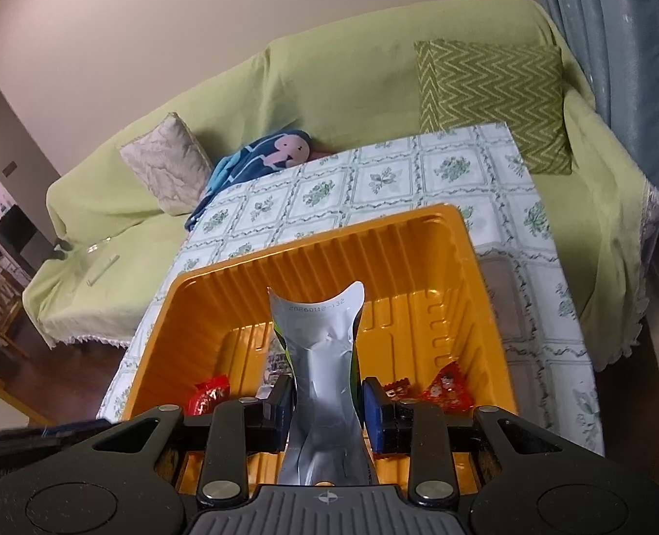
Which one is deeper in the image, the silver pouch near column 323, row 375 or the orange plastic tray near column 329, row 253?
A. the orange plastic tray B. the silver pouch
A
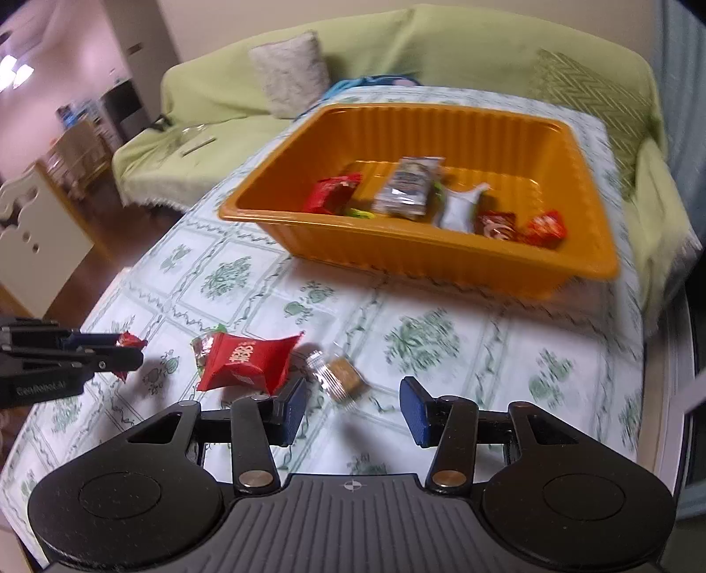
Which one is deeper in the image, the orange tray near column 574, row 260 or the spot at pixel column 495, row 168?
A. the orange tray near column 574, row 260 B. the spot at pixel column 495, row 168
B
